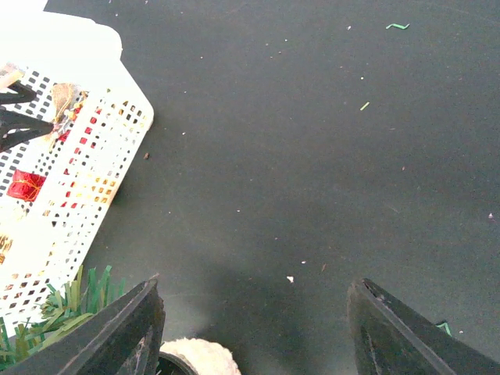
Query: Answer false or true: in the wrist camera view, the gripper is to the left of the red foil gift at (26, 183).
Result: false
Query: In a selfie-style mirrored version of this photo, is the red foil gift on the left side?
Result: no
